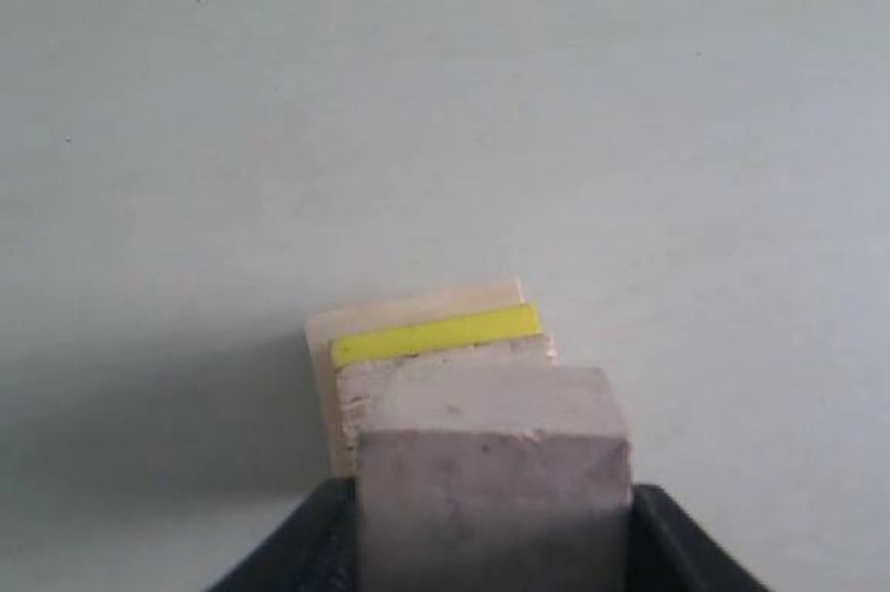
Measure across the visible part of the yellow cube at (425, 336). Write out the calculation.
Actual size ≈ 6.0 cm
Edges: (330, 354), (535, 317)
Size in pixels = √((535 - 330)² + (354 - 317)²) = 208 px
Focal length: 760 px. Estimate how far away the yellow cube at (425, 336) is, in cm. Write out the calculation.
Depth = focal length · actual size / size in pixels = 760 · 6.0 / 208 = 21.9 cm
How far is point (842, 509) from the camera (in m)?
0.380
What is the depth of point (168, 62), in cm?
34.7
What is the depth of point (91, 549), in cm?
33.5
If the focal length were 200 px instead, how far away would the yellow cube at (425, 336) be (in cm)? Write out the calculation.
Depth = focal length · actual size / size in pixels = 200 · 6.0 / 208 = 5.8 cm
